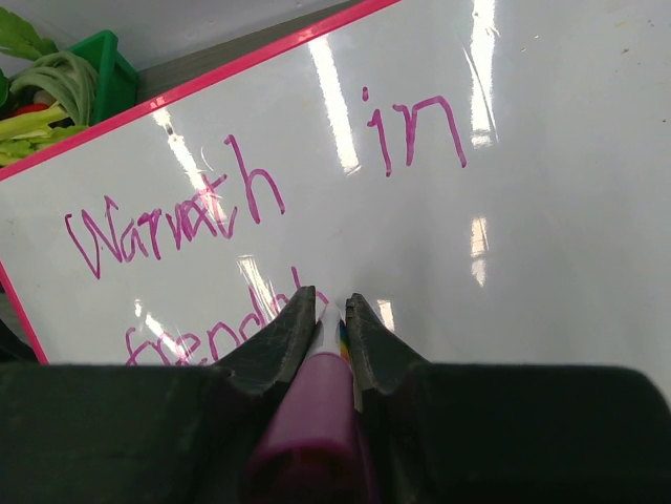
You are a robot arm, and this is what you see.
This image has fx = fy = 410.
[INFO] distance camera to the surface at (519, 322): 19.1 cm
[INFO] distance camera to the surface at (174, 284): 22.6 cm
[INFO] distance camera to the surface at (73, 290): 24.0 cm
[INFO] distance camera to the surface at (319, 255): 20.5 cm
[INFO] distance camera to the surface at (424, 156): 18.6 cm
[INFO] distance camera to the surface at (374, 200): 19.4 cm
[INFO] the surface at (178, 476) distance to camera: 3.3 cm
